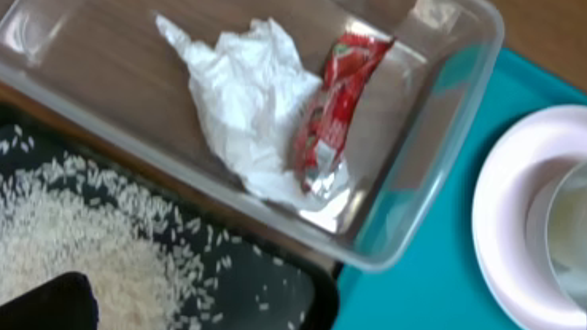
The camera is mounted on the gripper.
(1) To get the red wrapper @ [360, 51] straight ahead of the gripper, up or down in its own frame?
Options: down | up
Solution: down
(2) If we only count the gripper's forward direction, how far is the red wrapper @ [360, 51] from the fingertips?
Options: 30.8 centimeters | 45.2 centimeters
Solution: 30.8 centimeters
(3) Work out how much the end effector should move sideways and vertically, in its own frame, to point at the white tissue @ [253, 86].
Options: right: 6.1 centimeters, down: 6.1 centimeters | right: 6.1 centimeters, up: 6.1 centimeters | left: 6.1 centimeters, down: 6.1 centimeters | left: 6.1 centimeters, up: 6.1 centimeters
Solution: left: 6.1 centimeters, down: 6.1 centimeters
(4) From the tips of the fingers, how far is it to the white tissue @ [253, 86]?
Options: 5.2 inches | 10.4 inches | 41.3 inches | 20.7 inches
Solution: 10.4 inches
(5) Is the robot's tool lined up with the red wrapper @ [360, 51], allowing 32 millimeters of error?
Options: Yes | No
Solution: No
